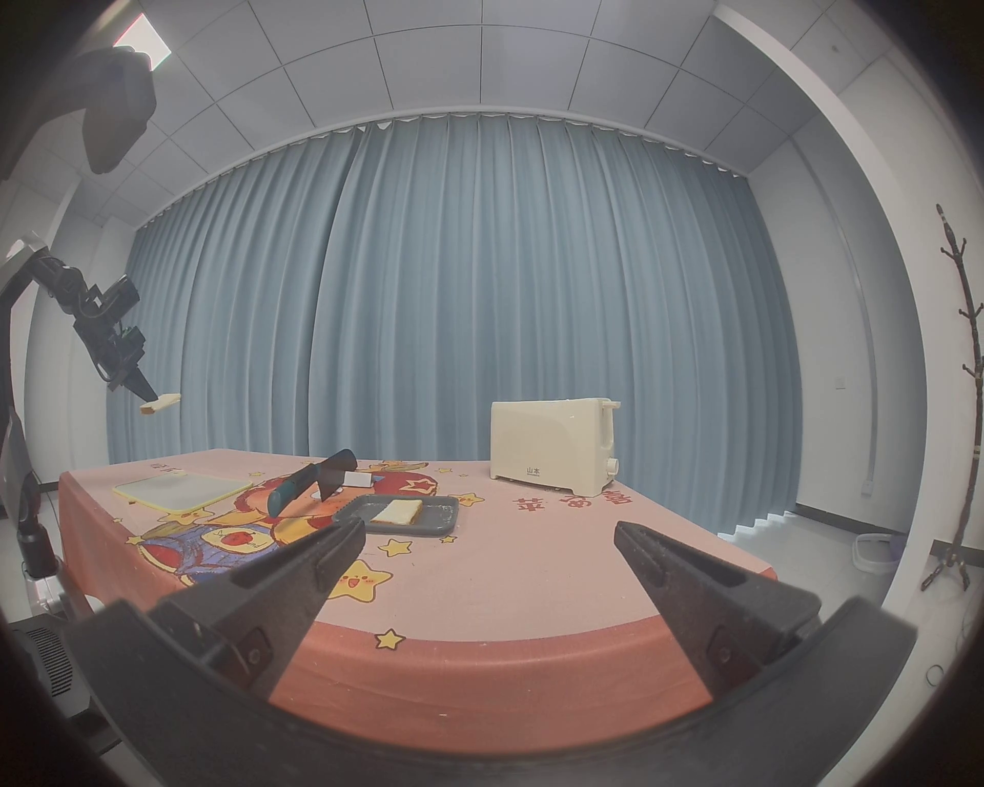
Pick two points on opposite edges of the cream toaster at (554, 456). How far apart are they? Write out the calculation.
True size ≈ 14.9 cm
Edge pixels: (554, 487), (555, 400)
Apparent size = sqrt((555 - 554)^2 + (487 - 400)^2) = 87 px
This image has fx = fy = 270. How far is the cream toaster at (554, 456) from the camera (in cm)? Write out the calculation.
Depth = focal length * true size / apparent size = 270 * 14.9 / 87 = 46.2 cm
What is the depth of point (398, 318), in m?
1.220
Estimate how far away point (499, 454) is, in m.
0.521
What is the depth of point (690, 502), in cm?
122.1
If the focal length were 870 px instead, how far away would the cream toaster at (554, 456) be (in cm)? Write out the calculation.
Depth = focal length * true size / apparent size = 870 * 14.9 / 87 = 149.0 cm
